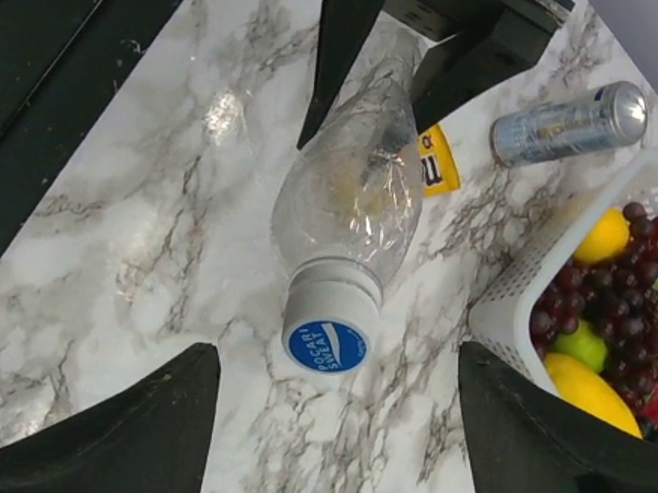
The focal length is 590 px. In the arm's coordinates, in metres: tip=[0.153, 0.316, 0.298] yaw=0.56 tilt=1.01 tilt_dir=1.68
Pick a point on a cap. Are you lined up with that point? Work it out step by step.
Cap: at (331, 317)
Where the gripper would land if it went straight down: (106, 311)
Gap right in the picture ≈ 0.013 m
Gap up in the picture ≈ 0.009 m
Picture right, in the arm's axes = (cos(yaw), sin(yaw)) = (cos(0.56), sin(0.56)) = (0.847, 0.531)
Picture up, in the arm's axes = (-sin(yaw), cos(yaw)) = (-0.531, 0.847)
Move = gap right * picture right + gap up * picture up = 0.013 * (0.847, 0.531) + 0.009 * (-0.531, 0.847) = (0.006, 0.015) m
New position = tip + move = (0.153, 0.316) + (0.006, 0.015) = (0.159, 0.331) m
Length of the move = sqrt(0.006^2 + 0.015^2) = 0.016 m
Lined up (within 0.02 m)? 0.016 < 0.02, so yes
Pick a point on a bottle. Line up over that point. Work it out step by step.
Bottle: at (347, 208)
Where the gripper would land if it went straight down: (106, 311)
Gap right in the picture ≈ 0.033 m
Gap up in the picture ≈ 0.044 m
Picture right, in the arm's axes = (cos(yaw), sin(yaw)) = (cos(0.56), sin(0.56)) = (0.847, 0.531)
Picture up, in the arm's axes = (-sin(yaw), cos(yaw)) = (-0.531, 0.847)
Move = gap right * picture right + gap up * picture up = 0.033 * (0.847, 0.531) + 0.044 * (-0.531, 0.847) = (0.005, 0.055) m
New position = tip + move = (0.153, 0.316) + (0.005, 0.055) = (0.158, 0.371) m
Length of the move = sqrt(0.005^2 + 0.055^2) = 0.055 m
Already lined up (within 0.02 m)? 0.055 >= 0.02, so no
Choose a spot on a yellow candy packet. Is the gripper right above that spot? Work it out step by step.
Yellow candy packet: at (440, 178)
Where the gripper would land if it went straight down: (106, 311)
Gap right in the picture ≈ 0.276 m
Gap up in the picture ≈ 0.107 m
Picture right, in the arm's axes = (cos(yaw), sin(yaw)) = (cos(0.56), sin(0.56)) = (0.847, 0.531)
Picture up, in the arm's axes = (-sin(yaw), cos(yaw)) = (-0.531, 0.847)
Move = gap right * picture right + gap up * picture up = 0.276 * (0.847, 0.531) + 0.107 * (-0.531, 0.847) = (0.177, 0.237) m
New position = tip + move = (0.153, 0.316) + (0.177, 0.237) = (0.330, 0.553) m
Length of the move = sqrt(0.177^2 + 0.237^2) = 0.296 m
Lined up (within 0.02 m)? 0.296 >= 0.02, so no
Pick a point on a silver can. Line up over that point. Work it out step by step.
Silver can: at (607, 117)
Where the gripper would land if it went straight down: (106, 311)
Gap right in the picture ≈ 0.347 m
Gap up in the picture ≈ 0.143 m
Picture right, in the arm's axes = (cos(yaw), sin(yaw)) = (cos(0.56), sin(0.56)) = (0.847, 0.531)
Picture up, in the arm's axes = (-sin(yaw), cos(yaw)) = (-0.531, 0.847)
Move = gap right * picture right + gap up * picture up = 0.347 * (0.847, 0.531) + 0.143 * (-0.531, 0.847) = (0.218, 0.305) m
New position = tip + move = (0.153, 0.316) + (0.218, 0.305) = (0.371, 0.621) m
Length of the move = sqrt(0.218^2 + 0.305^2) = 0.375 m
Already lined up (within 0.02 m)? 0.375 >= 0.02, so no
